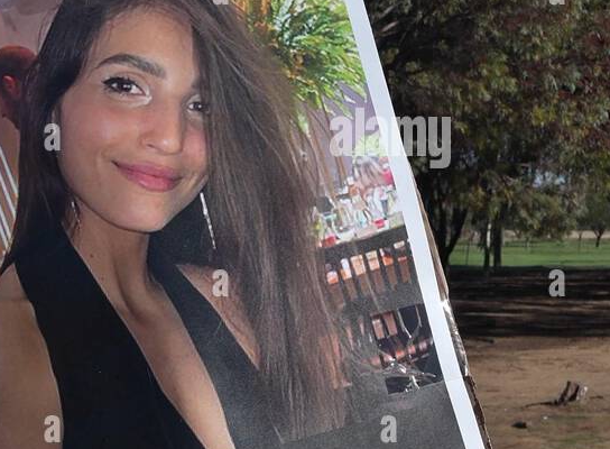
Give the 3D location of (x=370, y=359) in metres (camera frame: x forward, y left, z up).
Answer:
(2.80, -0.15, -0.30)

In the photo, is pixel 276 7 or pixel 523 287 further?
pixel 523 287

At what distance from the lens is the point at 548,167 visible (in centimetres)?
2239

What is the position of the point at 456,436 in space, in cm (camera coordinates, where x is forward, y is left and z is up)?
(274, -33, -46)

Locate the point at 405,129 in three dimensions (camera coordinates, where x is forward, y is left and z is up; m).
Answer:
(17.14, -1.38, 1.30)

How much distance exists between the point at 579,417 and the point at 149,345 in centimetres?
1174

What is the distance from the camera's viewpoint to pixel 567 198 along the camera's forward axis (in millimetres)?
27042

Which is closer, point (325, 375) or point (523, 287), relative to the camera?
point (325, 375)

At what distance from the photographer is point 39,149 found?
2.86 meters

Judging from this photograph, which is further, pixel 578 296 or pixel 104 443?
pixel 578 296

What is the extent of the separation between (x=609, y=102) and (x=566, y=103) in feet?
5.44

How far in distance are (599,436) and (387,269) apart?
10.4 metres

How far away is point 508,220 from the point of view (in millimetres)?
31574

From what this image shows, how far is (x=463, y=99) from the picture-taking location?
1718 centimetres

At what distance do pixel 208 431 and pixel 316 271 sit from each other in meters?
0.42

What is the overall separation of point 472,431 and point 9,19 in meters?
1.37

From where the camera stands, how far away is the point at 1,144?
2.87m

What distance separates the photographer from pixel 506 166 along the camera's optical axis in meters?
22.4

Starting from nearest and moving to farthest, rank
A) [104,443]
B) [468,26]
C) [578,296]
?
[104,443] < [468,26] < [578,296]

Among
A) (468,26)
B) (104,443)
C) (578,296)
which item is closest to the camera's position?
(104,443)

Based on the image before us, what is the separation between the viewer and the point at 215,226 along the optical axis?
2.82m

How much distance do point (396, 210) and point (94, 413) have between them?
0.79 m

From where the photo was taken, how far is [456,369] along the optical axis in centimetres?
277
